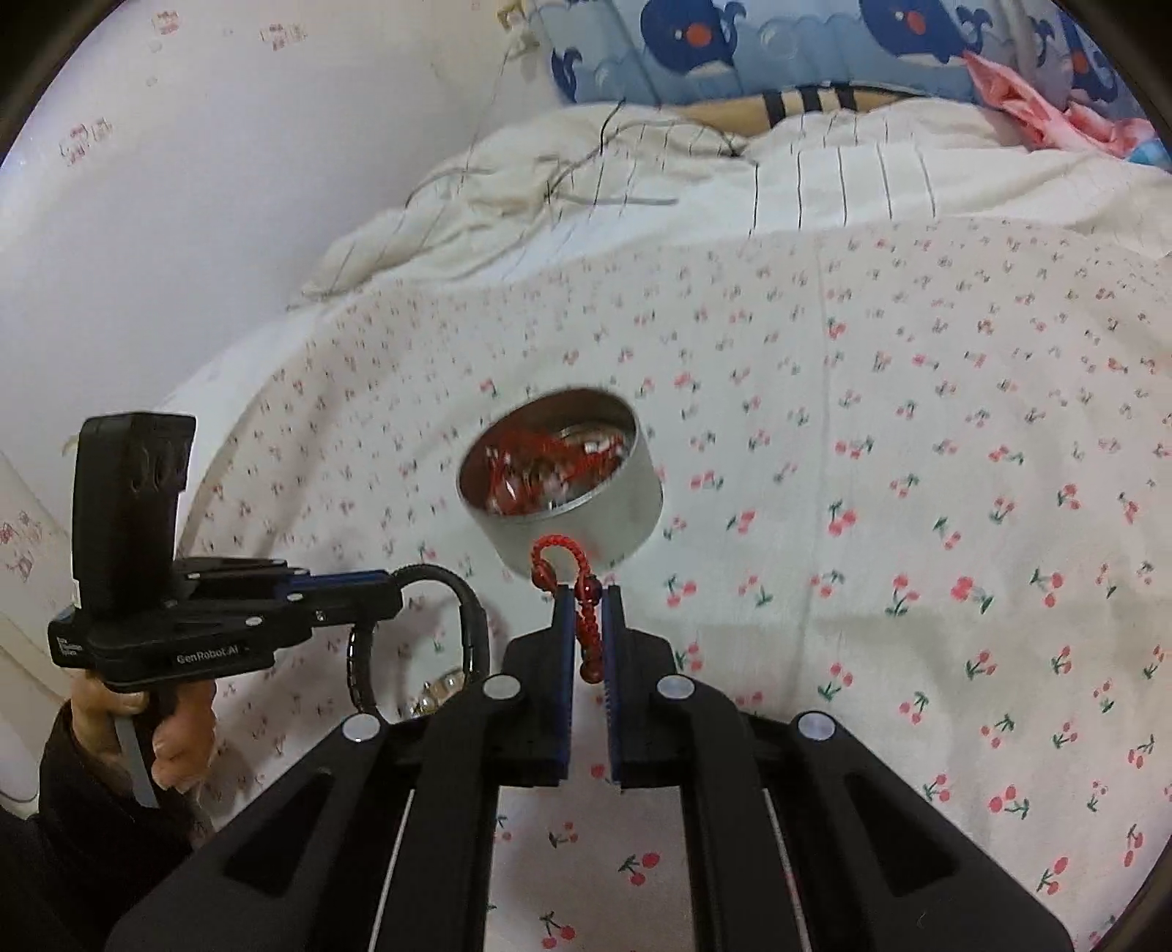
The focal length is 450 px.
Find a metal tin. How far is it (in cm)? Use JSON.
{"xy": [608, 520], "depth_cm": 20.0}
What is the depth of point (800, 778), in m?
0.06
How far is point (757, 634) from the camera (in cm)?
15.4
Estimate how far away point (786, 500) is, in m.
0.19
